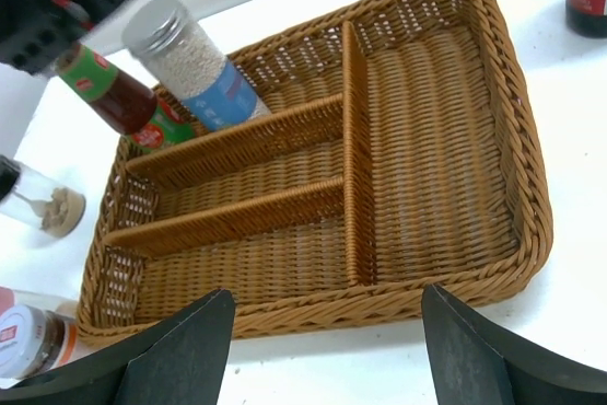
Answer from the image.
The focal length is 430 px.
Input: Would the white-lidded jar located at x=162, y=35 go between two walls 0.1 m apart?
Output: yes
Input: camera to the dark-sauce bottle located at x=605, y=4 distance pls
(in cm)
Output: 31.8 cm
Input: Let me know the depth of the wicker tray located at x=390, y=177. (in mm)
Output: 367 mm
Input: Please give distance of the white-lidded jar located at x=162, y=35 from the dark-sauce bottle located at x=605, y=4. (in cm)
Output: 33.8 cm
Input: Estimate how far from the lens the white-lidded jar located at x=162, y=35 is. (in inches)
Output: 13.1 in
